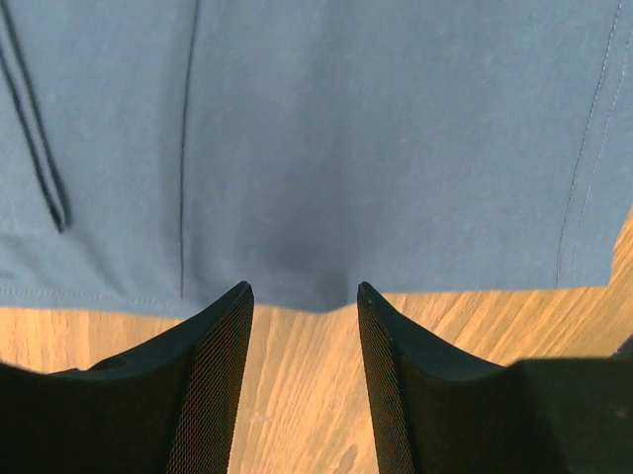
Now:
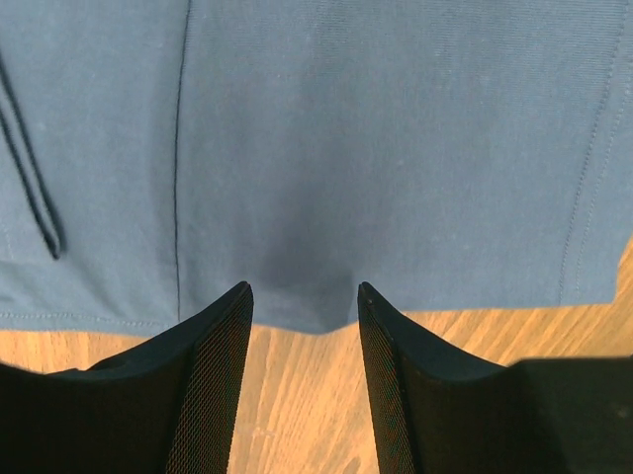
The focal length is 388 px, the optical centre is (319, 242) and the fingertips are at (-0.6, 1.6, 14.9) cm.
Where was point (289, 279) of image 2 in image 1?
[292, 257]
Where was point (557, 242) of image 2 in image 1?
[555, 223]
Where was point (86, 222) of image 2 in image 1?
[92, 196]
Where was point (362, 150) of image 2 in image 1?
[367, 127]
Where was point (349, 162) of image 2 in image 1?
[354, 139]
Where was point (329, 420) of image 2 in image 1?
[328, 405]
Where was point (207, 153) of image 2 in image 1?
[214, 127]
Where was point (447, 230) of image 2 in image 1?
[448, 210]
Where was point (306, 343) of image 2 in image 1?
[307, 324]
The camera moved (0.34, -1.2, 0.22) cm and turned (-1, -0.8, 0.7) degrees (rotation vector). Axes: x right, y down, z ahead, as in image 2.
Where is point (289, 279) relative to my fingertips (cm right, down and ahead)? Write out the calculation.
Match in image 1: (292, 257)
Lens distortion: small
With the camera's turn undone = (292, 257) rotated by (1, 0.8, -0.7) degrees = (298, 251)
Parallax in y = 251 − 279 = -28 px
Pixels from centre = 251 − 242 = 9 px
Depth = (focal length × move down − pixels from centre × move ahead) ÷ parallax = (388 × (-1.2) − 9 × 0.22) ÷ (-28) = (-465.6 − 1.98) ÷ (-28) = -467.58 ÷ (-28) = 16.7 cm
Right of the camera = (x − centre x) × depth ÷ focal length = (289 − 319) × 16.7 ÷ 388 = -1.3 cm
Down from the camera = (y − centre y) × depth ÷ focal length = (279 − 242) × 16.7 ÷ 388 = 1.6 cm
Offset = (right, down, depth) − fingertips = (-1.3, 1.6, 16.7) − (-0.6, 1.6, 14.9) = (-0.7, 0.0, 1.8) cm
Between the fingers? maybe
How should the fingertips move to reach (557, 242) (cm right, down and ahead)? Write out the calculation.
Match in image 1: (555, 223)
Lens distortion: small
With the camera's turn undone = (555, 223) rotated by (1, 0.8, -0.7) degrees = (562, 213)
Parallax in y = 213 − 242 = -29 px
Pixels from centre = 213 − 242 = -29 px
Depth = (focal length × move down − pixels from centre × move ahead) ÷ parallax = (388 × (-1.2) − (-29) × 0.22) ÷ (-29) = (-465.6 − (-6.38)) ÷ (-29) = -459.22 ÷ (-29) = 15.8 cm
Right of the camera = (x − centre x) × depth ÷ focal length = (557 − 319) × 15.8 ÷ 388 = 9.7 cm
Down from the camera = (y − centre y) × depth ÷ focal length = (242 − 242) × 15.8 ÷ 388 = 0.0 cm
Offset = (right, down, depth) − fingertips = (9.7, 0.0, 15.8) − (-0.6, 1.6, 14.9) = (10.3, -1.6, 0.9) cm
Between the fingers? no
